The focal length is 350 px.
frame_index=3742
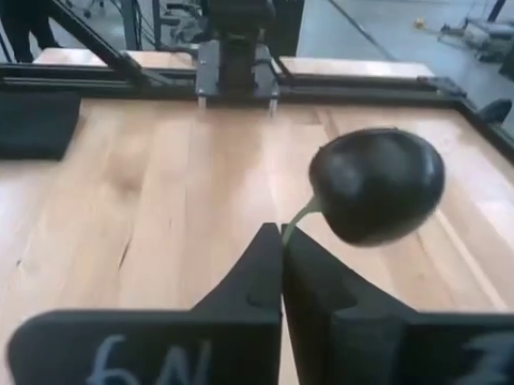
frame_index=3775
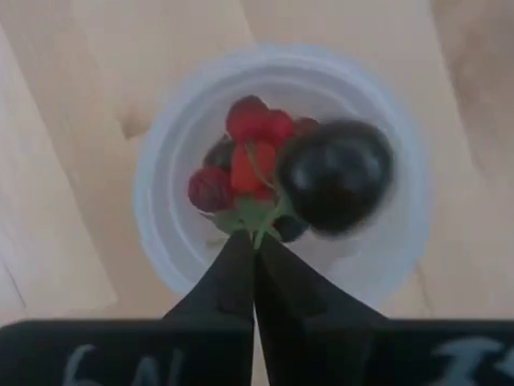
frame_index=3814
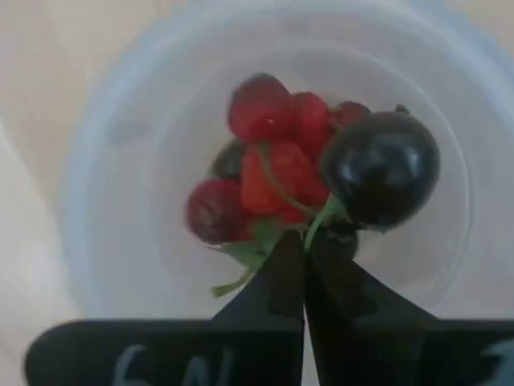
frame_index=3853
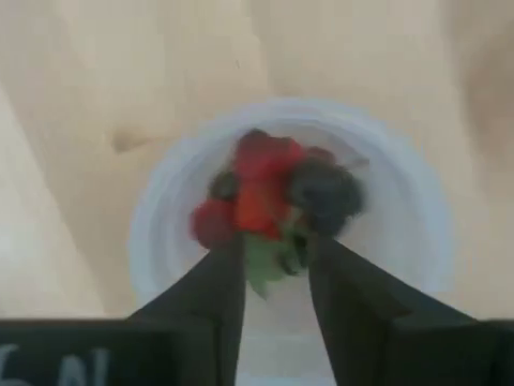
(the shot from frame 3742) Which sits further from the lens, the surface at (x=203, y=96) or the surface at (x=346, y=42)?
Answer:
surface at (x=346, y=42)
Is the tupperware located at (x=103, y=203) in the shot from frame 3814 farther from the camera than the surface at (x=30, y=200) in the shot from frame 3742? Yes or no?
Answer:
No.
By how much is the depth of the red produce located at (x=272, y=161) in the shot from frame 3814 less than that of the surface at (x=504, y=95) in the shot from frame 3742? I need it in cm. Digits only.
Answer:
262
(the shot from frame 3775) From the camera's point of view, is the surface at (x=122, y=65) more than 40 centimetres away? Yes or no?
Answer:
No.
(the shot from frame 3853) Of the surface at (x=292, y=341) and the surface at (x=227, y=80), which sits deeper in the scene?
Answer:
surface at (x=292, y=341)
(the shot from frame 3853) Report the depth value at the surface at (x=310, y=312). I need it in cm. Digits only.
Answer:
21
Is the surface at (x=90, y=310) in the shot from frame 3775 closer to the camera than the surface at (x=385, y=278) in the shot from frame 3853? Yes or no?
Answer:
No.
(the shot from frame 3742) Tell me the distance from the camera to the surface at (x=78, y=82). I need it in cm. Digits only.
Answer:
50
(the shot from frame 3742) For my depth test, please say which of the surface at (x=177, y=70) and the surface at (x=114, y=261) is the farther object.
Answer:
surface at (x=177, y=70)
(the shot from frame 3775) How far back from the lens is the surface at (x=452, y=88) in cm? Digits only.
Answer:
20
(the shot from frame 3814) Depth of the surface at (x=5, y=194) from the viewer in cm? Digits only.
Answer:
18
